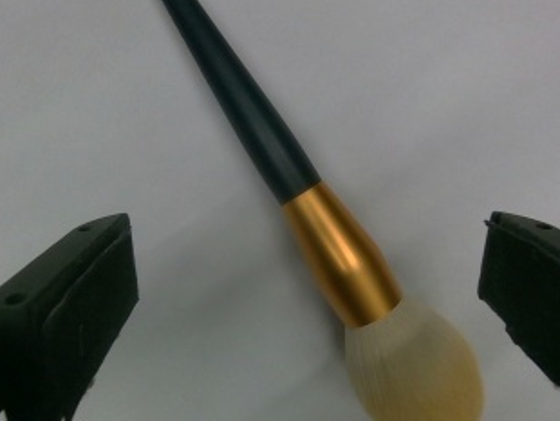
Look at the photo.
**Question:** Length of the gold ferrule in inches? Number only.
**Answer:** 2

